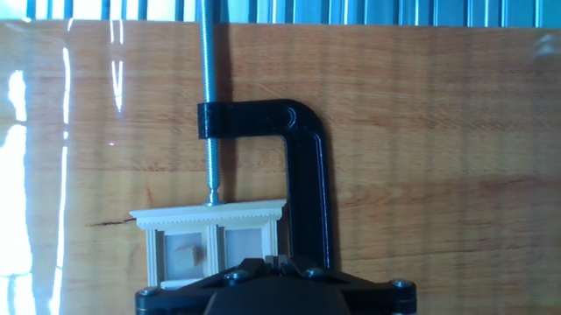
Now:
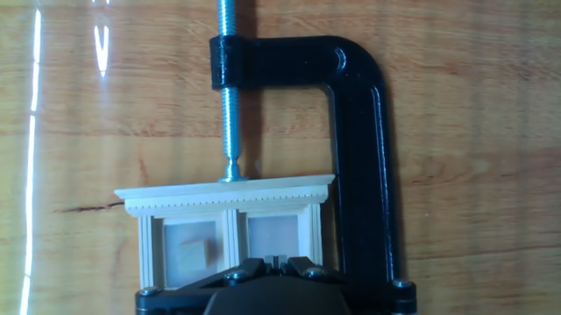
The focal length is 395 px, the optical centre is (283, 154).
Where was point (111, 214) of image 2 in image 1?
[126, 227]
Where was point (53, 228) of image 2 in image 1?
[85, 238]
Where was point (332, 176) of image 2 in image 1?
[285, 201]
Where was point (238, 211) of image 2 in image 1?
[218, 226]
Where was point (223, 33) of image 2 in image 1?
[207, 100]
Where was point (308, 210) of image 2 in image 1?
[268, 225]
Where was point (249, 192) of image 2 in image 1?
[225, 212]
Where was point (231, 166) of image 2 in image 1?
[213, 194]
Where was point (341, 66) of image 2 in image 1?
[292, 121]
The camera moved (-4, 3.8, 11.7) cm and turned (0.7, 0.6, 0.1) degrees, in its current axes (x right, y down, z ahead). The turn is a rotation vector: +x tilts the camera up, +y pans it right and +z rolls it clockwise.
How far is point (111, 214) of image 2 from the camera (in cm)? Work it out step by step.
Match in image 1: (126, 227)
Lens distortion: small
Without the rotation = (126, 227) rotated by (-0.7, -0.6, -0.1) degrees = (121, 233)
Shift in y = 233 - 214 = 19 px
Pixels from centre = 233 - 154 = 79 px
Depth = (focal length * move down - pixels from centre * move ahead) / shift = (395 * 3.8 - 79 * 11.7) / 19 = (1501 - 924.3) / 19 = 576.7 / 19 = 30.4 cm
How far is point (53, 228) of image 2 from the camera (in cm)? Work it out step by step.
Match in image 1: (85, 238)
Lens distortion: small
Without the rotation = (85, 238) rotated by (-0.7, -0.6, -0.1) degrees = (79, 244)
Shift in x = 79 - 53 = 26 px
Pixels from centre = 79 - 283 = -204 px
Depth = (focal length * move right - pixels from centre * move ahead) / shift = (395 * (-4) - (-204) * 11.7) / 26 = (-1580 - (-2386.8)) / 26 = 806.8 / 26 = 31.0 cm
